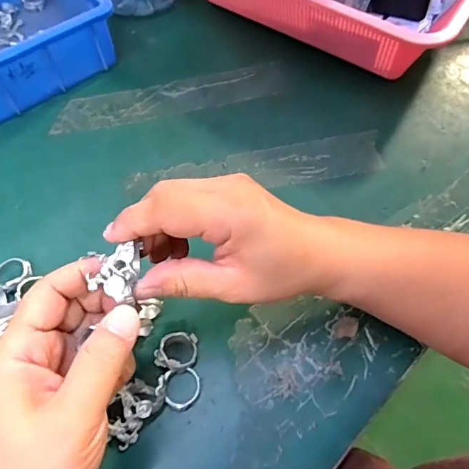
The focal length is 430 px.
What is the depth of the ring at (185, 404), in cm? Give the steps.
Edges: (194, 370), (171, 409)
Actual size ≈ 3.0 cm
Apparent size = sqrt((194 - 171)^2 + (409 - 370)^2) = 45 px
Distance from the camera = focal length * actual size / apparent size = 430 * 3.0 / 45 = 28.7 cm
